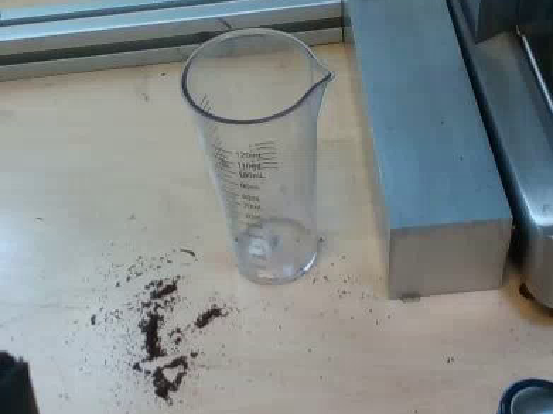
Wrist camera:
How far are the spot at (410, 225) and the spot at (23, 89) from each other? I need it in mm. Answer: The spot at (23, 89) lies at a distance from the spot at (410, 225) of about 264 mm.
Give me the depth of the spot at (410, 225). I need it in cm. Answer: From the viewpoint of this photo, the spot at (410, 225) is 34.8 cm away.
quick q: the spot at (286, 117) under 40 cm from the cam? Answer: yes
